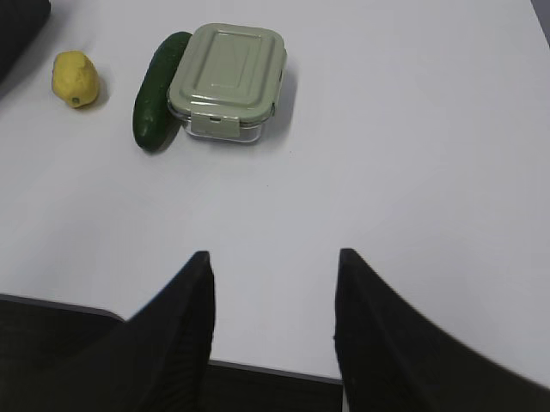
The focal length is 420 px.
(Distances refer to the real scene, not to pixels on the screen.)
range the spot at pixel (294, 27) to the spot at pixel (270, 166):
23.1 centimeters.
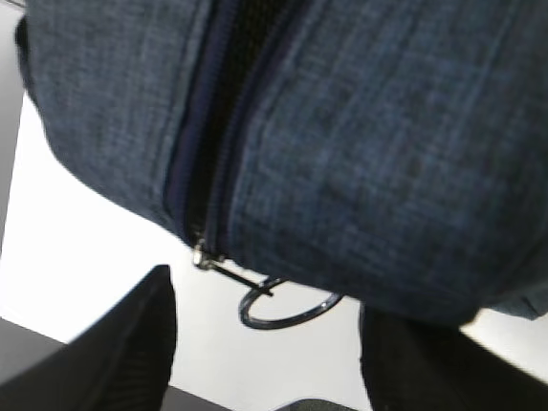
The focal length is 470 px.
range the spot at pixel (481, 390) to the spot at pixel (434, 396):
0.7 centimeters.
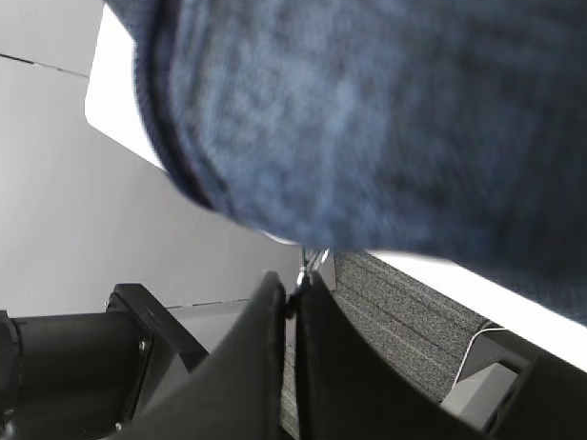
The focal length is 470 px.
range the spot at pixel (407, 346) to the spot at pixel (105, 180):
72.2 centimeters.
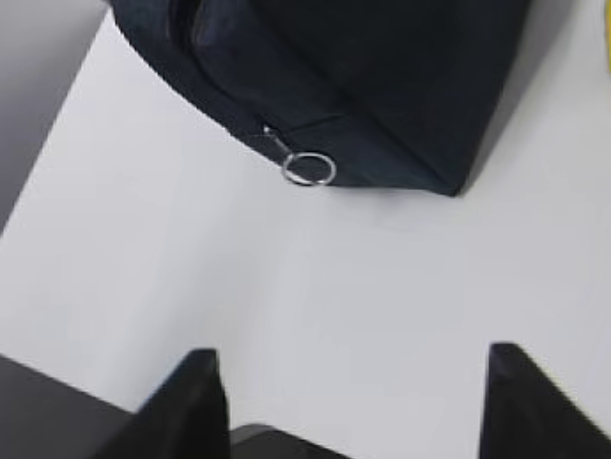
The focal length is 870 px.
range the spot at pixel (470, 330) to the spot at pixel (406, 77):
13.3 centimeters.
